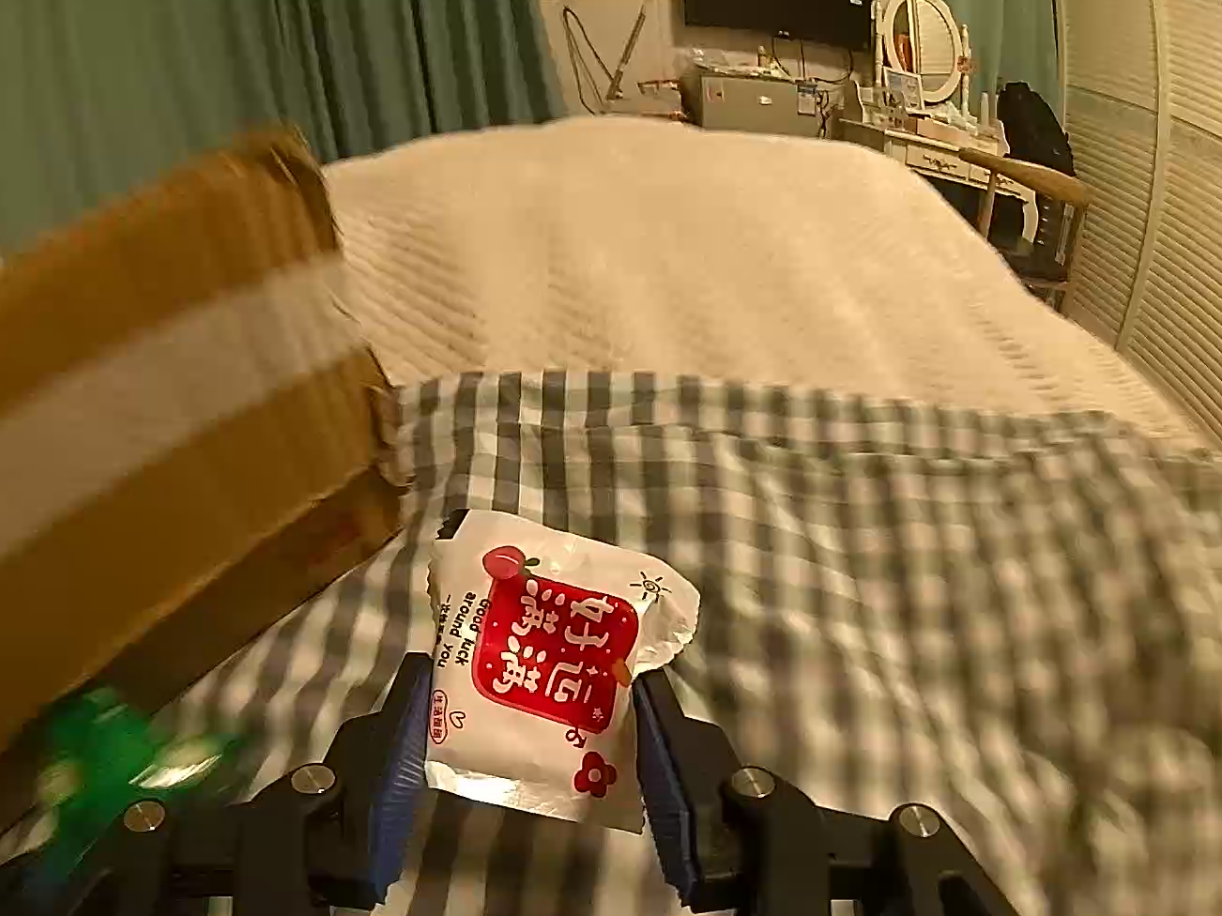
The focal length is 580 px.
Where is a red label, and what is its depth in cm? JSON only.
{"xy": [551, 639], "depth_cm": 11.5}
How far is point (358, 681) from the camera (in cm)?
16.9
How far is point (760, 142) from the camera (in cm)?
43.6
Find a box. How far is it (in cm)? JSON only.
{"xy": [123, 457], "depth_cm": 11.6}
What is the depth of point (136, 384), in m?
0.11
